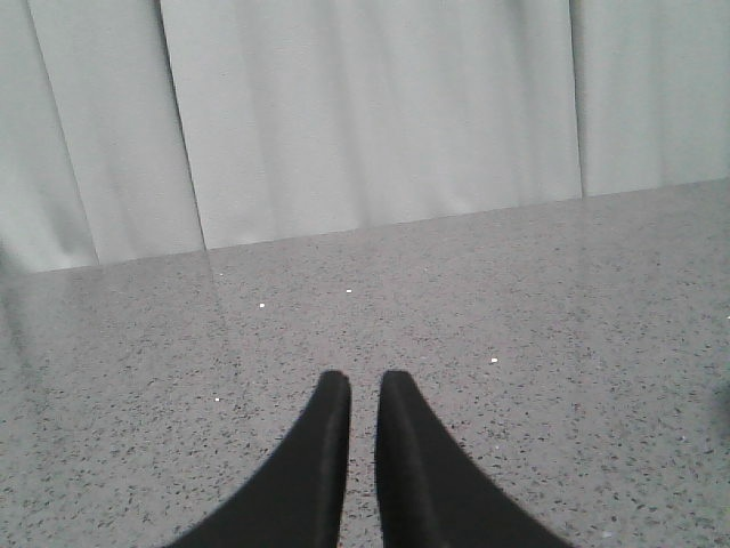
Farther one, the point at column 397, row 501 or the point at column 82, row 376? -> The point at column 82, row 376.
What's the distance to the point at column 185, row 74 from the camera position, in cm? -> 57.8 centimeters.
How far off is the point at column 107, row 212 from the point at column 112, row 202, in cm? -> 1.3 centimeters.
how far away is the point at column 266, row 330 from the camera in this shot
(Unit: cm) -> 41.4 centimeters.
